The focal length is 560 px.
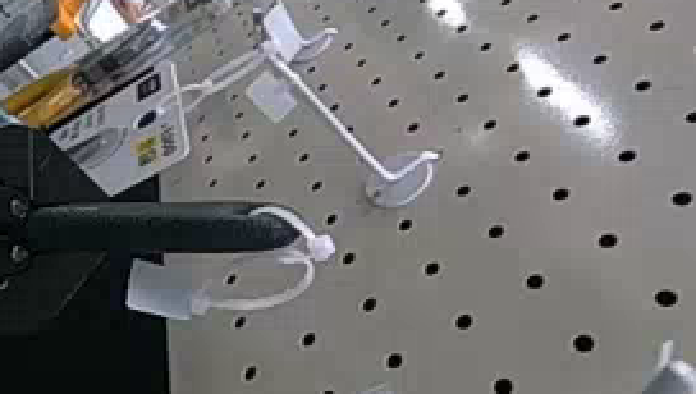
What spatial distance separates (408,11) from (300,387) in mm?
262

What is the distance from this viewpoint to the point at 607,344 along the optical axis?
0.573ft

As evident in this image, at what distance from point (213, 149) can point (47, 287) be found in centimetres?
24.3

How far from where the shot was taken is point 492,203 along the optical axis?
0.233 meters

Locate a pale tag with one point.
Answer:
(159,287)

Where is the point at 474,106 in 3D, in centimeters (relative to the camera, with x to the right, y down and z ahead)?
(6.2, -4.5, 27.9)

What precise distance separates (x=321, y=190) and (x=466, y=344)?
122 mm

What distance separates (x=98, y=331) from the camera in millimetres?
340

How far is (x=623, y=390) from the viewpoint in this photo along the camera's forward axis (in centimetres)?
16.4

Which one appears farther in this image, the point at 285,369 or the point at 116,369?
the point at 116,369

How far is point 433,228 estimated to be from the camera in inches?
9.36

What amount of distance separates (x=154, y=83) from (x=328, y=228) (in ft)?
0.333

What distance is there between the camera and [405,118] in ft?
0.974

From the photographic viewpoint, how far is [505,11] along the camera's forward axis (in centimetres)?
32.3

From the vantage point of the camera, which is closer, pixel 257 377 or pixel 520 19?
pixel 257 377

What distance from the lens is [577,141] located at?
0.235 m

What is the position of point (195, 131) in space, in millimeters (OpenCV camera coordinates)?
(-109, -47, 398)

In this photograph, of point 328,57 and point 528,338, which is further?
point 328,57
